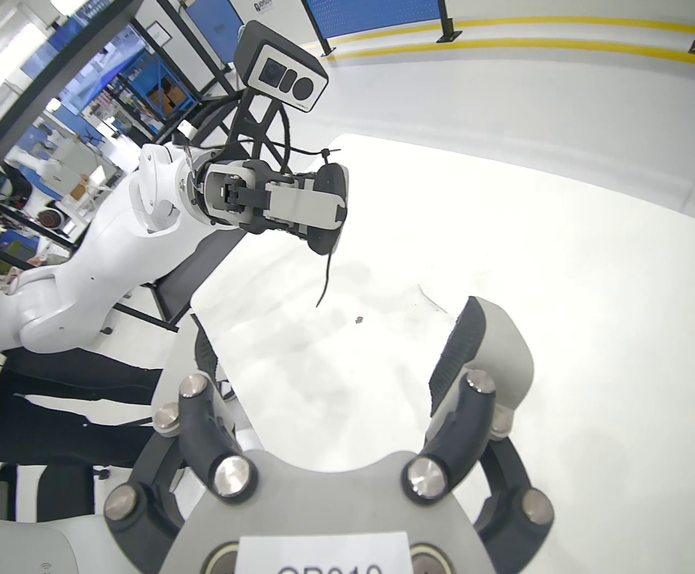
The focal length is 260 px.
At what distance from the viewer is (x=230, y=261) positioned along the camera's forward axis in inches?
24.46

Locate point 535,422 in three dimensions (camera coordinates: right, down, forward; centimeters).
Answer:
(20.4, 14.1, 26.1)

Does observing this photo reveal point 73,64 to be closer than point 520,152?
Yes

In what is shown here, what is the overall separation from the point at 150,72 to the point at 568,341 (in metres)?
3.85

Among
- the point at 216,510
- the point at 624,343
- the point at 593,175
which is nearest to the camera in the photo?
the point at 216,510

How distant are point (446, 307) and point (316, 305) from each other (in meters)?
0.21

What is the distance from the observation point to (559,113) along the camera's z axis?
39.63 inches

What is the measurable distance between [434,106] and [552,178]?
1287mm

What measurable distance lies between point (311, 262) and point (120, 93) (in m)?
3.13

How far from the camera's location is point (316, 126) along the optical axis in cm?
180.8

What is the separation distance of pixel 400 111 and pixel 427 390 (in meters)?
1.62

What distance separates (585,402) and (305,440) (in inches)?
12.88

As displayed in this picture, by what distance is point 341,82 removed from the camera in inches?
75.54

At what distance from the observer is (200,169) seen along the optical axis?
0.24 metres

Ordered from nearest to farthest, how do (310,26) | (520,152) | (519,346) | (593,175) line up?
(519,346) → (593,175) → (520,152) → (310,26)

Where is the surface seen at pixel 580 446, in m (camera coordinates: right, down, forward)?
(0.234, 0.154, 0.235)

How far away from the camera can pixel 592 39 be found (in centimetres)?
102.6

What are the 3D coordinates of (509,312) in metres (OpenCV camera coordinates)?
(0.213, 0.034, 0.321)

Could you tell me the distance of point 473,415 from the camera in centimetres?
6.9

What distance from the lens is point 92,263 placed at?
303 millimetres

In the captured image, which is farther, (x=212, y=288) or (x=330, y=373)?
(x=212, y=288)

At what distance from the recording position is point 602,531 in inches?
7.83

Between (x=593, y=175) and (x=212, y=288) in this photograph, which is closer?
(x=212, y=288)
